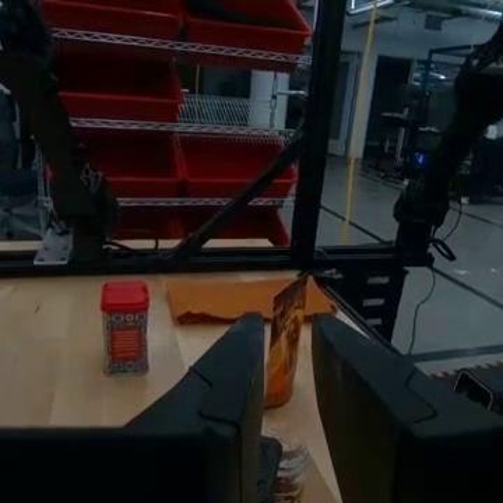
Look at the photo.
I'd like to know the width of the red-lidded tin at pixel (126, 294).
1) 4.0 cm
2) 2.7 cm

1) 4.0 cm

What length does the red-lidded tin at pixel (126, 294) have?
1) 5.0 cm
2) 2.7 cm
3) 9.2 cm

3) 9.2 cm

